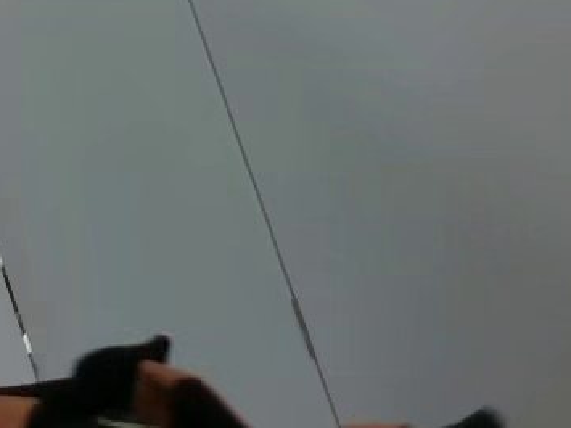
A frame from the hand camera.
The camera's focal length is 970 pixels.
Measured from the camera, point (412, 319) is 68 cm away.
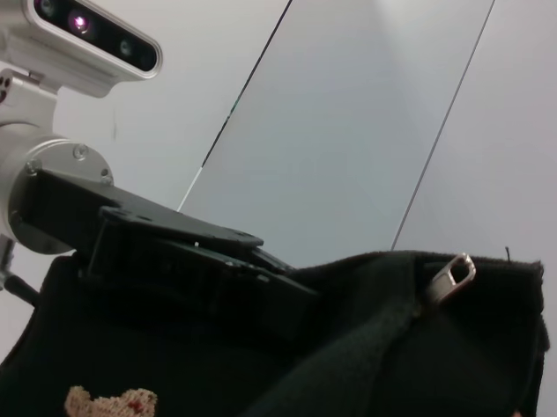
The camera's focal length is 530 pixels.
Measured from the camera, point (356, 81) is 83 cm away.
